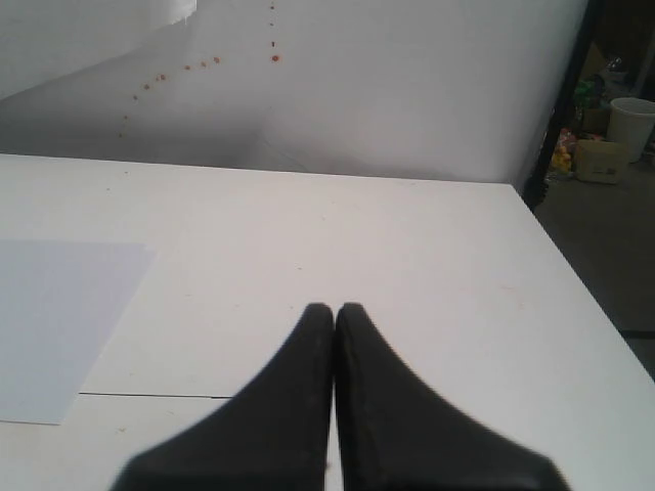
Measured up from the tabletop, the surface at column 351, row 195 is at 0 millimetres.
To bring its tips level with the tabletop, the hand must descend 211 millimetres.
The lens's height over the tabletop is 300 millimetres.
